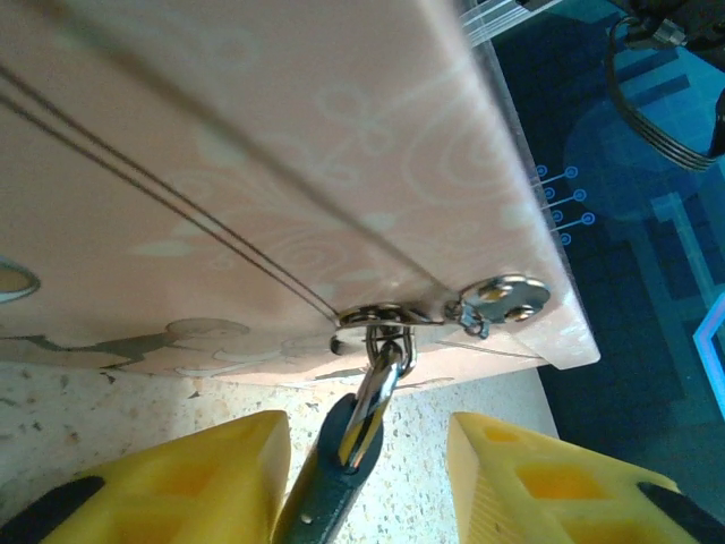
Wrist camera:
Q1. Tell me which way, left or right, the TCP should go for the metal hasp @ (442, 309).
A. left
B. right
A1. B

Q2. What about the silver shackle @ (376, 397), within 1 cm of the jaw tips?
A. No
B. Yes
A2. A

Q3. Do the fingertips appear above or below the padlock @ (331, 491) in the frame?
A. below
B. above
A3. B

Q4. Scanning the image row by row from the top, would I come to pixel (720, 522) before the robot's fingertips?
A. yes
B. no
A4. B

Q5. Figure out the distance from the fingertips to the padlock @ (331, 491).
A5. 1.9 cm

